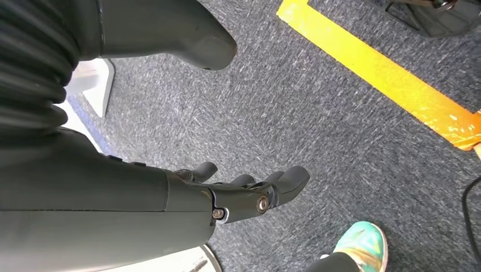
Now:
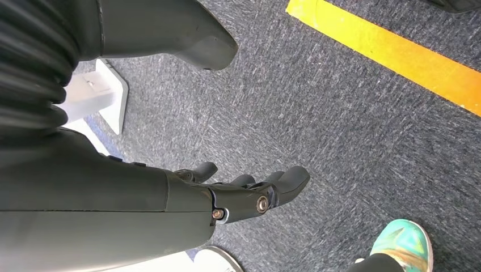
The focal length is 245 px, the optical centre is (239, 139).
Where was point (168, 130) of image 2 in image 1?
[152, 118]
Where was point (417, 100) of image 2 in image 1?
[389, 113]
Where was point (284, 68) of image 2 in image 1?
[270, 69]
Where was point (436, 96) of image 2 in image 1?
[405, 112]
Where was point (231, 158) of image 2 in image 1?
[212, 152]
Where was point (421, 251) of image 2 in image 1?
[378, 251]
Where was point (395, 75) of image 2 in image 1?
[371, 88]
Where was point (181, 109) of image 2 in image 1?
[167, 98]
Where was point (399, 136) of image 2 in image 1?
[370, 146]
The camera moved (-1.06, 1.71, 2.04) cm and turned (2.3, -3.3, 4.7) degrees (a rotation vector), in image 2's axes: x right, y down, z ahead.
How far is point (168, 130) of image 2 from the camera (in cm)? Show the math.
Same point in image 1: (152, 118)
Lens distortion: small
Without the rotation = (152, 118) rotated by (-2.3, 3.3, -4.7) degrees = (167, 135)
Parallax in y = 135 − 130 = 5 px, too small to triangulate
Estimated depth ≈ 100.3 cm
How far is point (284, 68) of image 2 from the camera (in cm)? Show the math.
Same point in image 1: (270, 69)
Lens distortion: small
Without the rotation = (270, 69) rotated by (-2.3, 3.3, -4.7) degrees = (279, 76)
Parallax in y = 76 − 68 = 8 px, too small to triangulate
Estimated depth ≈ 63.7 cm
